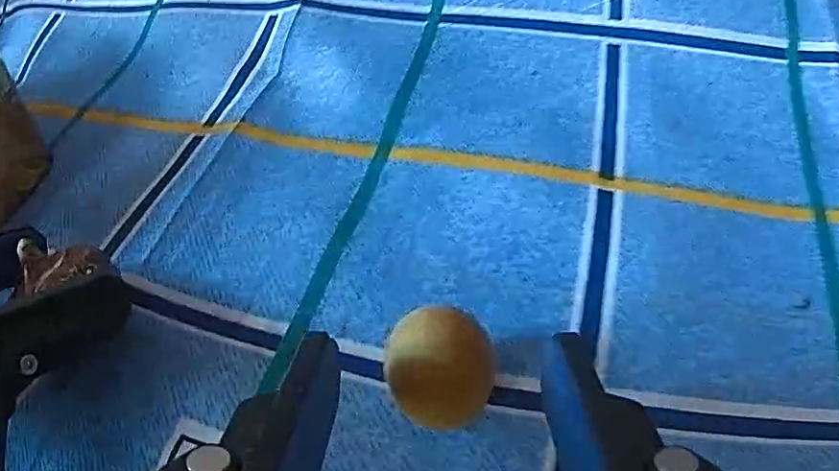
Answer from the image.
Which border of the frame, left or right, lies furthest from the blue cloth at x=704, y=130? Answer: left
Suppose a robot drags the blue cloth at x=704, y=130 a little to the right. Relative to the image, is that away from the centre or toward the centre? Answer: away from the centre
